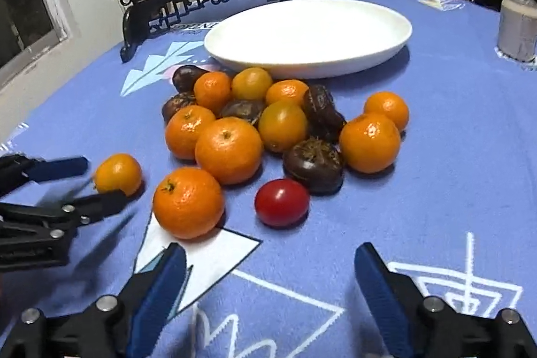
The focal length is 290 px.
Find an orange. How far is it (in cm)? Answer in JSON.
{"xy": [187, 201], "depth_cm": 15.6}
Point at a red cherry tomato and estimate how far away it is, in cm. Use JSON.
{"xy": [281, 204], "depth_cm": 15.9}
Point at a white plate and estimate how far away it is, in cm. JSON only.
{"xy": [315, 36], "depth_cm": 35.1}
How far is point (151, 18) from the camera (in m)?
0.47
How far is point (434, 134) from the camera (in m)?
0.20
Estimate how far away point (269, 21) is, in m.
0.40
